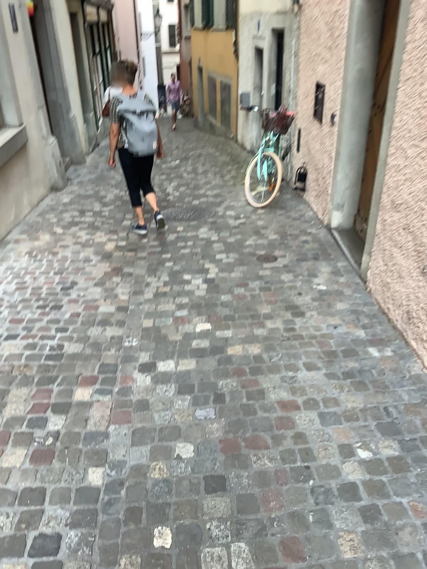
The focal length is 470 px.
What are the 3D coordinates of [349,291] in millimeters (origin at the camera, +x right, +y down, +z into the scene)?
(1036, 98, 3580)

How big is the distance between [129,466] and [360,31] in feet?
11.3

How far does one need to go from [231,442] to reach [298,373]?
0.65 m

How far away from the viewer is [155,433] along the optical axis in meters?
2.20

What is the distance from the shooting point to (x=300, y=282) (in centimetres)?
379

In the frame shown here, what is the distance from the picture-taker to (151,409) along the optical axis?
238 cm

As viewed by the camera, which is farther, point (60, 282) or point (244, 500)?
point (60, 282)

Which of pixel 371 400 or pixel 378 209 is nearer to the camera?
pixel 371 400

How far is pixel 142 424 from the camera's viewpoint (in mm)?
2262

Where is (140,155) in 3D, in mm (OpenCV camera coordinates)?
(-708, -1199, 4613)

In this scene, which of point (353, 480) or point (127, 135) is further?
point (127, 135)

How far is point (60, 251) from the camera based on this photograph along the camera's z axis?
4719mm

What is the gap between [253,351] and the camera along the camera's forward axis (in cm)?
285

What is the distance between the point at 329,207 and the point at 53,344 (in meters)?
2.71

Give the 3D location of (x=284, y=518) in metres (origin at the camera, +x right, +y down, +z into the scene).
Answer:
(0.26, 0.88, 1.73)

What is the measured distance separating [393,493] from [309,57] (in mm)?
3818

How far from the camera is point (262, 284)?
3805 mm

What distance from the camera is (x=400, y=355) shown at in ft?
8.77

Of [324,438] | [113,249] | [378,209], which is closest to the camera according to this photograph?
[324,438]

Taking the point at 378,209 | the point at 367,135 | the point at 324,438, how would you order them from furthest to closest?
1. the point at 367,135
2. the point at 378,209
3. the point at 324,438

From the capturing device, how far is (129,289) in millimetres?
3816

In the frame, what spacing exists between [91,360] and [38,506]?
1.09 metres

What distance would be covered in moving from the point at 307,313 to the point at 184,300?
0.93 m
